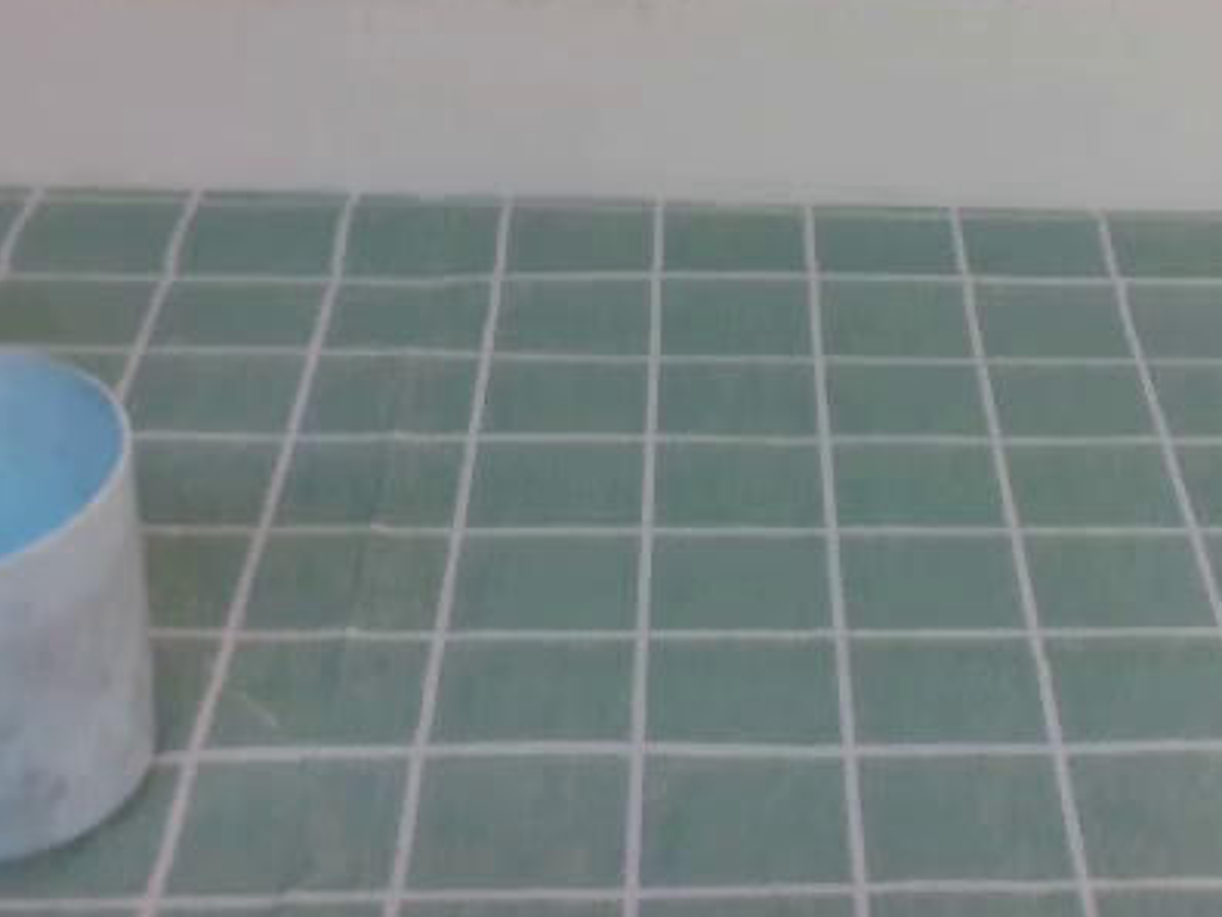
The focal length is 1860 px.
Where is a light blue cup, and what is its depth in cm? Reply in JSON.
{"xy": [10, 612], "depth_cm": 33.1}
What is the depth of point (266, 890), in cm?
37.4
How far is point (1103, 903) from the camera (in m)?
0.390
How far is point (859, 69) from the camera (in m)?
0.562
